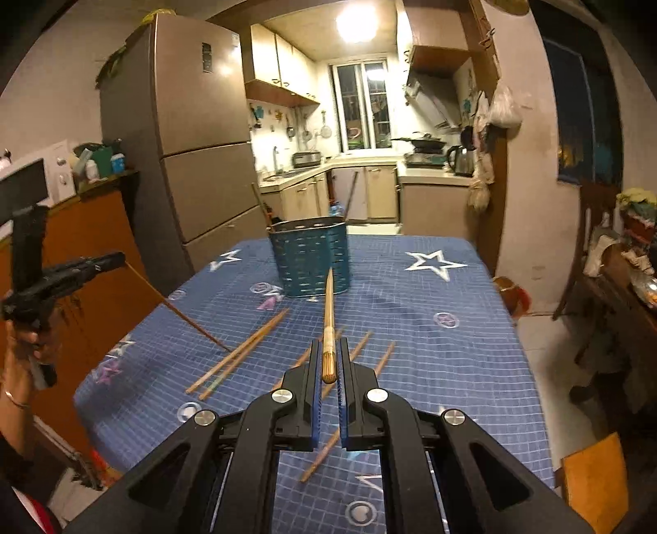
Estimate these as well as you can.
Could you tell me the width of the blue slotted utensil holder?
14.1 cm
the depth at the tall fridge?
63.8 cm
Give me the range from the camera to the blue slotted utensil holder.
46.1 cm
